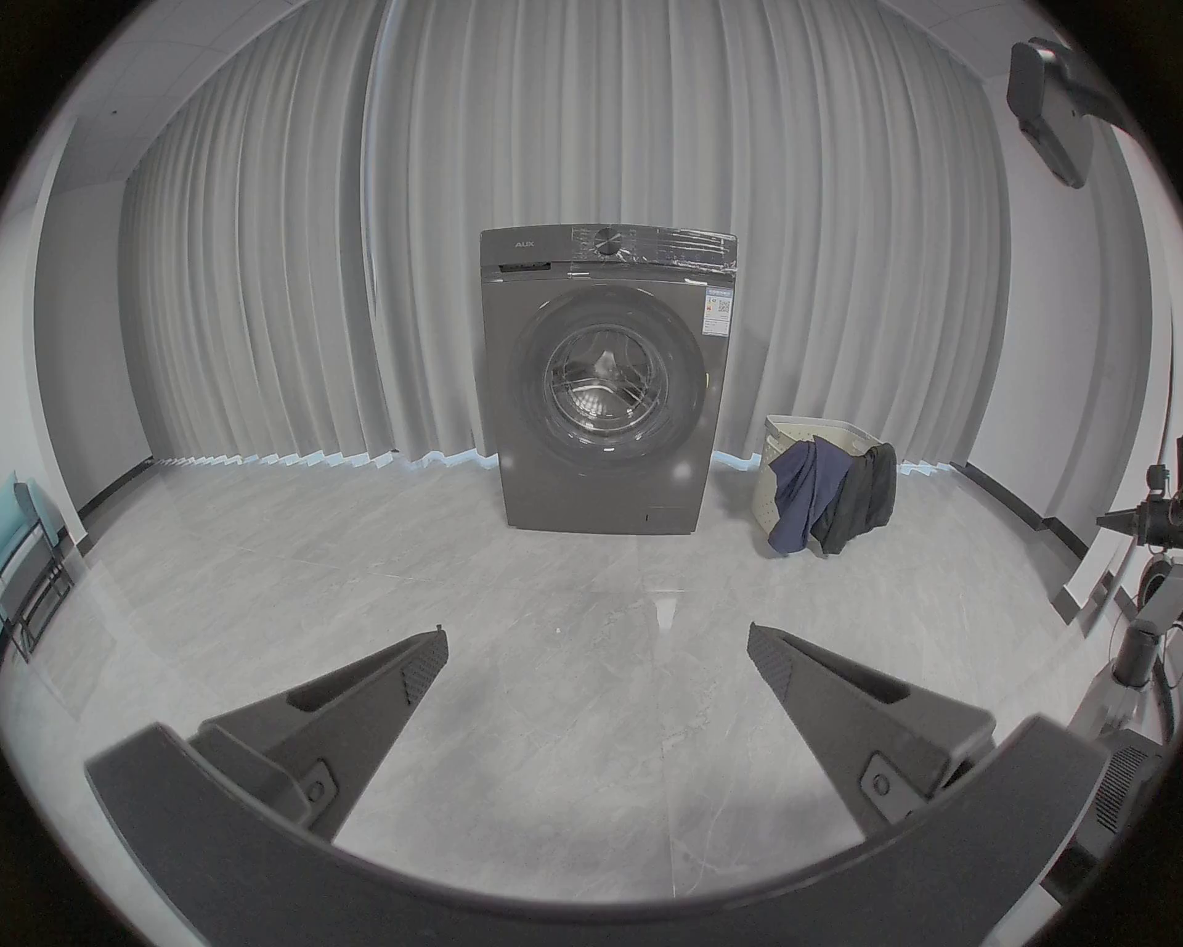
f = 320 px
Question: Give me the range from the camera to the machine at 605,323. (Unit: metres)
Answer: 0.706 m

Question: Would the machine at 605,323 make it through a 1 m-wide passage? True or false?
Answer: True

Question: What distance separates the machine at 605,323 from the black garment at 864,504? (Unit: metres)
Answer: 0.916 m

